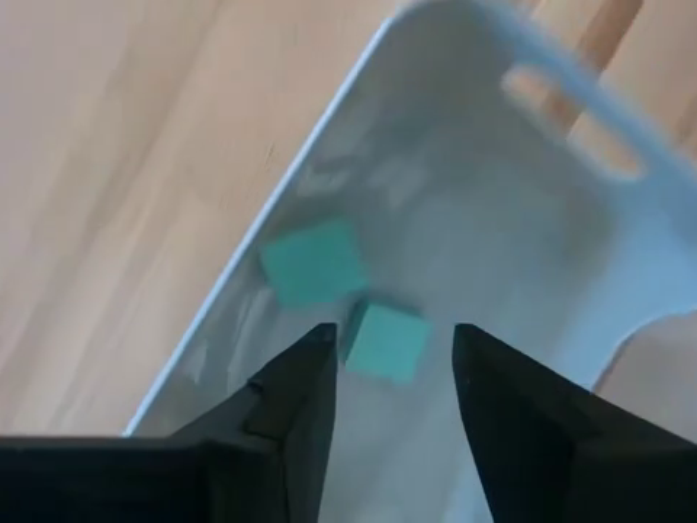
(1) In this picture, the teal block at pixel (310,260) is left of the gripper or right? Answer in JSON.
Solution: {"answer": "left"}
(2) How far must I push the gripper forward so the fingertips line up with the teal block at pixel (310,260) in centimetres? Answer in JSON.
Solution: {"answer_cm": 7.7}
